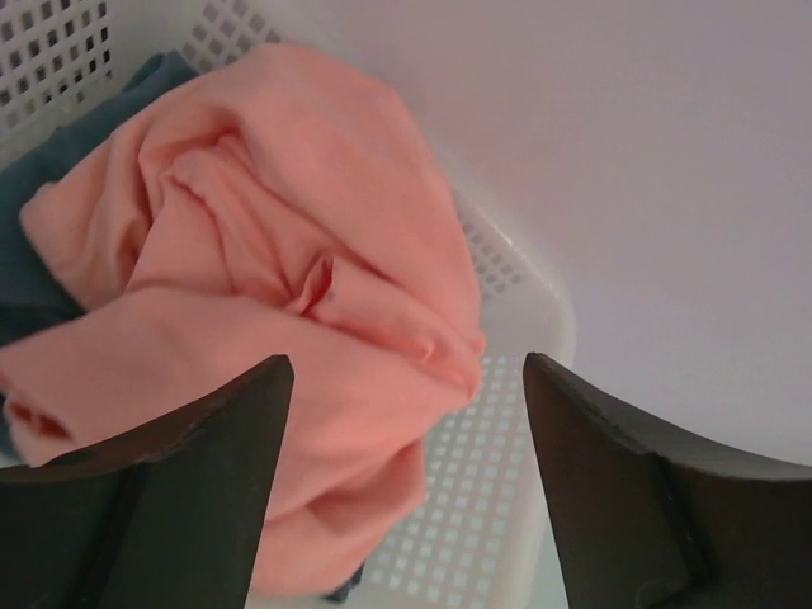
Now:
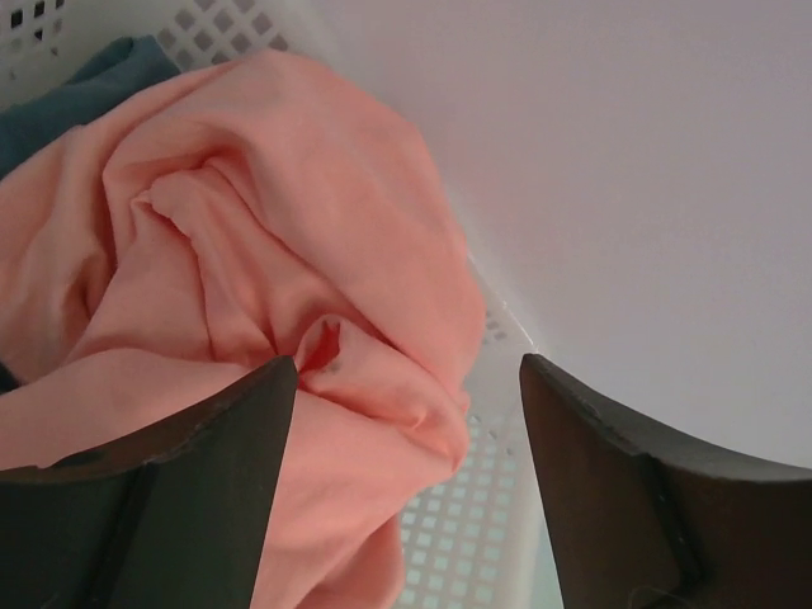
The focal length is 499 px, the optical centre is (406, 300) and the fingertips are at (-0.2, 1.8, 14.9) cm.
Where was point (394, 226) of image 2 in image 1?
[377, 175]
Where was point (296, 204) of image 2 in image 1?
[286, 162]
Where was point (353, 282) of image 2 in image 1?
[343, 226]
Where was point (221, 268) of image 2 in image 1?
[231, 222]
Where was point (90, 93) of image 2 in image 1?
[131, 100]
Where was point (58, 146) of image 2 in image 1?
[107, 142]
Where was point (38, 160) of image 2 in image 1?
[94, 154]
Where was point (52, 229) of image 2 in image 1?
[105, 203]
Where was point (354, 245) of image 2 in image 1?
[342, 193]
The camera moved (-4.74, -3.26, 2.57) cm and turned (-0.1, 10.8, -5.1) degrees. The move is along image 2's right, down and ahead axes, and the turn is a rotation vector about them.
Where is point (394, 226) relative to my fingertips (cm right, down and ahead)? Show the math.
Match in image 1: (377, 175)
Lens distortion: small
Without the rotation = (377, 175) rotated by (0.1, -10.8, 5.1) degrees = (292, 164)
Parallax in x = 292 - 394 = -102 px
Pixels from centre = 292 - 406 = -114 px
Depth = (focal length * move right - pixels from centre * move ahead) / parallax = (499 * (-4.74) - (-114) * 2.57) / (-102) = (-2365.26 - (-292.98)) / (-102) = -2072.28 / (-102) = 20.3 cm
Right of the camera = (x - centre x) * depth / focal length = (394 - 406) * 20.3 / 499 = -0.5 cm
Down from the camera = (y - centre y) * depth / focal length = (226 - 300) * 20.3 / 499 = -3.0 cm
Offset = (right, down, depth) - fingertips = (-0.5, -3.0, 20.3) - (-0.2, 1.8, 14.9) = (-0.3, -4.8, 5.4) cm
Would the fingertips close on that exact spot? no
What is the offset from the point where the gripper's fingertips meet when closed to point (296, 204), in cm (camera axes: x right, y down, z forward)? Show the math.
Match in image 1: (286, 162)
Lens distortion: small
Without the rotation = (286, 162) rotated by (0.1, -10.8, 5.1) degrees = (195, 137)
Parallax in x = 195 - 296 = -101 px
Pixels from centre = 195 - 406 = -211 px
Depth = (focal length * move right - pixels from centre * move ahead) / parallax = (499 * (-4.74) - (-211) * 2.57) / (-101) = (-2365.26 - (-542.27)) / (-101) = -1822.99 / (-101) = 18.0 cm
Right of the camera = (x - centre x) * depth / focal length = (296 - 406) * 18.0 / 499 = -4.0 cm
Down from the camera = (y - centre y) * depth / focal length = (204 - 300) * 18.0 / 499 = -3.5 cm
Offset = (right, down, depth) - fingertips = (-4.0, -3.5, 18.0) - (-0.2, 1.8, 14.9) = (-3.8, -5.3, 3.1) cm
Would the fingertips close on that exact spot? no
